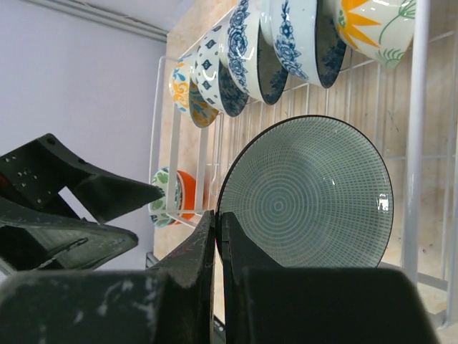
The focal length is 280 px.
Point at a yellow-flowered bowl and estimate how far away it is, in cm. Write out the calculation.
Position in the image: (188, 99)
Edges: (178, 62), (204, 127)
Apparent size = sqrt((204 - 178)^2 + (127 - 62)^2) = 70 px
Real size: about 10.1 cm
Distance = focal length * real size / apparent size = 280 * 10.1 / 70 = 40.4 cm
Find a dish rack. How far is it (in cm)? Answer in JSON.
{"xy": [369, 97], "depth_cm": 28.6}
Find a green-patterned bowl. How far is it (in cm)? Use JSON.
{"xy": [308, 191], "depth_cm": 17.3}
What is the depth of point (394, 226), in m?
0.26
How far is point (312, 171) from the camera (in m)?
0.17
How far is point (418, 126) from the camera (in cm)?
11.4
